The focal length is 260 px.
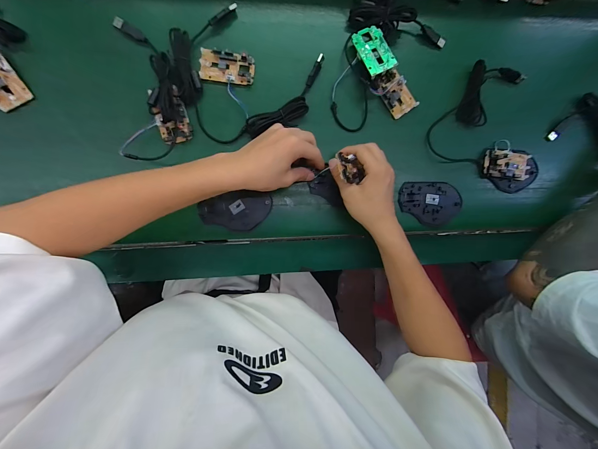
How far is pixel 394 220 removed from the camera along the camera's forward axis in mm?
366

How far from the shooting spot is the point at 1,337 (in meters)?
0.185

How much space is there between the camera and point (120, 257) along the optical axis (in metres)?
0.389

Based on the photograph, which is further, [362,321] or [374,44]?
[362,321]

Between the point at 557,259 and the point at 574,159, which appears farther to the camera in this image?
the point at 574,159

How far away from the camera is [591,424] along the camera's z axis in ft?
1.528

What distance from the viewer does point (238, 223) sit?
0.412 meters

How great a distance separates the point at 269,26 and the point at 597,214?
63.8cm

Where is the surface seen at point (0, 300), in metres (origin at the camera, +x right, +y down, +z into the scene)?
(-0.228, 0.058, 0.197)

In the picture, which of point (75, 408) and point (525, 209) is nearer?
point (75, 408)

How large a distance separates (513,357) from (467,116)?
1.779 ft

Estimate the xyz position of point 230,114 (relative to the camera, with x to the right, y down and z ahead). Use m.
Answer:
(-0.106, -0.171, 0.400)

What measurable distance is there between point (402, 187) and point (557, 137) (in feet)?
1.059

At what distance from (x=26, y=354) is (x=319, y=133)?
0.410 meters

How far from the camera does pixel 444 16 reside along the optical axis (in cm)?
45.1

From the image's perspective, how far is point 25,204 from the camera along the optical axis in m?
0.254

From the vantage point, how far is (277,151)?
331 mm

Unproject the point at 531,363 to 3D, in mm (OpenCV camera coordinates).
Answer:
(489, 292, 544)

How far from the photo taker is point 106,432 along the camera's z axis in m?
0.177

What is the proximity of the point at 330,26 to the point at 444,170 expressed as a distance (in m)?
0.307

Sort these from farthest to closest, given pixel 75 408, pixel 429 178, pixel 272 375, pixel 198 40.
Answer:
pixel 429 178 > pixel 198 40 > pixel 272 375 > pixel 75 408

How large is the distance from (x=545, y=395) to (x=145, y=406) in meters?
0.745

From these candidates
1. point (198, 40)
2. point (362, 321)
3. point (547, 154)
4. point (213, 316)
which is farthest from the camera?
point (362, 321)
